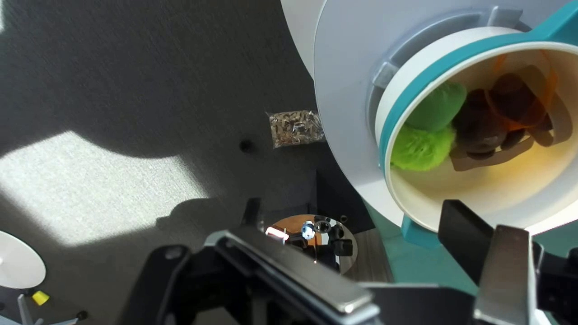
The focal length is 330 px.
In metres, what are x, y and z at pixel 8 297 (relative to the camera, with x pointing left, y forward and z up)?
(2.209, 2.601, -1.042)

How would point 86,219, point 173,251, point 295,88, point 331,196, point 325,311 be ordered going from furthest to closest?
point 86,219 > point 331,196 > point 295,88 > point 173,251 > point 325,311

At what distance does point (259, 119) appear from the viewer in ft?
5.29

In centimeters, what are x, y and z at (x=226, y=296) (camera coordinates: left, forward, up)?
(2.2, 11.3, -4.5)

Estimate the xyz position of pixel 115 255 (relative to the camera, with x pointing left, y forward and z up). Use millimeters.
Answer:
(1193, 2257, -619)

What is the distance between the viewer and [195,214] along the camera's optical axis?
199.3 centimetres

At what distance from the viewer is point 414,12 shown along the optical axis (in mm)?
221

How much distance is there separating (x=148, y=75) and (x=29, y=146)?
0.87 meters

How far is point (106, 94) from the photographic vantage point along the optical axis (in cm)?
159.9

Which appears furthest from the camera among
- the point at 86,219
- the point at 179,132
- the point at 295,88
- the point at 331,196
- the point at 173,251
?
the point at 86,219

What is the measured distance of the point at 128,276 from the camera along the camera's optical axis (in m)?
2.38

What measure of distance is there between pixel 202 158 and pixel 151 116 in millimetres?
327

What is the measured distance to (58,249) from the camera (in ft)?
7.43

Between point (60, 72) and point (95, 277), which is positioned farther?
point (95, 277)

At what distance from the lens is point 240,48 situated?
143.3 centimetres

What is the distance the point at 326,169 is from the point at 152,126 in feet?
3.01

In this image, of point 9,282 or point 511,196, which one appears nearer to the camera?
point 511,196

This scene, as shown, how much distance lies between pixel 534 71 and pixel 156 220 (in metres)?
2.13

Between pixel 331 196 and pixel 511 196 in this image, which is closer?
pixel 511 196

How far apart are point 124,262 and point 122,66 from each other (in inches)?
55.92

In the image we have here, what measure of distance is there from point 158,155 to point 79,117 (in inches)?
16.50

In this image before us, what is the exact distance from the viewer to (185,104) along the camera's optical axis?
1.60m

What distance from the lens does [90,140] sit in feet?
5.74
